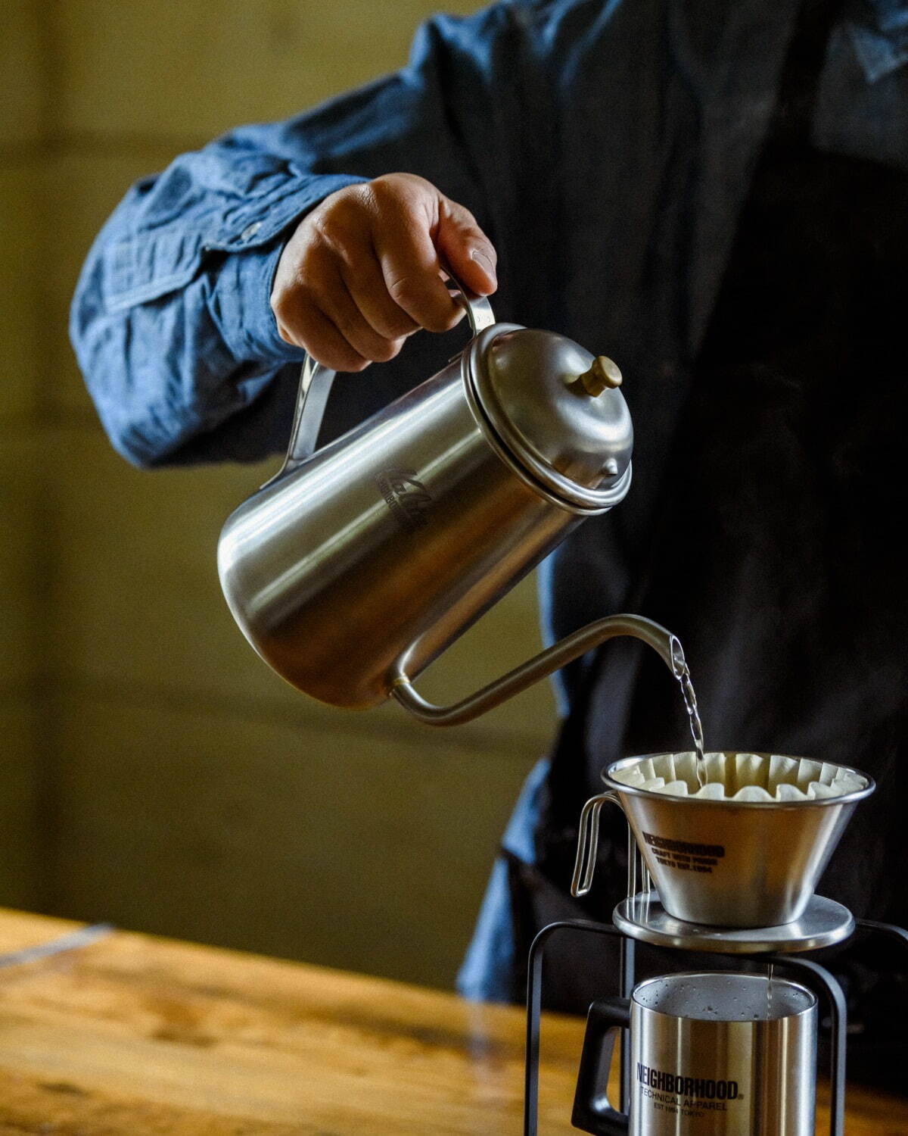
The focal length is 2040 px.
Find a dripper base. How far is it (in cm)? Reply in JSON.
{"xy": [735, 938], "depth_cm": 80.5}
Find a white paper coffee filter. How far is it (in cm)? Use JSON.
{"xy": [742, 777], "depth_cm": 88.2}
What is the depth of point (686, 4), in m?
1.30
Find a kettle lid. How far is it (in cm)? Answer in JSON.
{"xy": [554, 413], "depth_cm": 86.7}
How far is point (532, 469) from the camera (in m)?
0.87
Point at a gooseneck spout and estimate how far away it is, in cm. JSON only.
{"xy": [539, 669], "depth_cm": 87.7}
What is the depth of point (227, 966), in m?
1.27
